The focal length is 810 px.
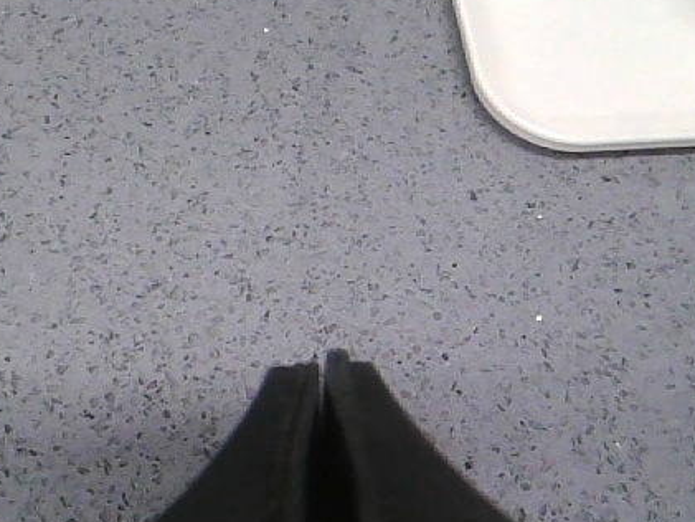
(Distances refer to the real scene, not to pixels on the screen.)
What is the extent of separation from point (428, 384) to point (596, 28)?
0.535 feet

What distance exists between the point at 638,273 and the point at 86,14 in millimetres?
214

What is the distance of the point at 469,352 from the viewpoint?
254 mm

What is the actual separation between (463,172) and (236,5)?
107 millimetres

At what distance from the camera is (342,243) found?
0.265 m

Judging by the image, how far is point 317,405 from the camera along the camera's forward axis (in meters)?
0.110

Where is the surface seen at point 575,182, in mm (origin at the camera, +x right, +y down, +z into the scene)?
(80, -28, 287)

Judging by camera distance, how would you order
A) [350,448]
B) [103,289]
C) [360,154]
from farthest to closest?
[360,154]
[103,289]
[350,448]

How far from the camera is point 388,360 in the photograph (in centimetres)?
24.9

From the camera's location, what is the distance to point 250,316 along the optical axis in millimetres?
250

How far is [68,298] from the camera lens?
0.244 metres

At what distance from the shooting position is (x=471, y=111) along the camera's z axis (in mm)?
294

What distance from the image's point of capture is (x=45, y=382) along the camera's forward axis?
0.764 ft

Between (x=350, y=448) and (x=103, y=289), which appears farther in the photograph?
(x=103, y=289)

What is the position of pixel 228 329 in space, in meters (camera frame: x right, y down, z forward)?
(-0.036, 0.021, 0.247)

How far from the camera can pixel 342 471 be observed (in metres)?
0.095

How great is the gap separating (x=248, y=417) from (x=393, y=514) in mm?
30

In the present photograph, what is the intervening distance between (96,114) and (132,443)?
113mm

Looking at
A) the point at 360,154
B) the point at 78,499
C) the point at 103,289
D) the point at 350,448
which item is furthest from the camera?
the point at 360,154

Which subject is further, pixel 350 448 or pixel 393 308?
pixel 393 308

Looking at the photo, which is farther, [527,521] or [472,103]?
[472,103]

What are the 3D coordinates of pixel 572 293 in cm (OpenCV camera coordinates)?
(7.3, 1.0, 26.8)

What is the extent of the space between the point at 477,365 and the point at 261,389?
15.2 cm
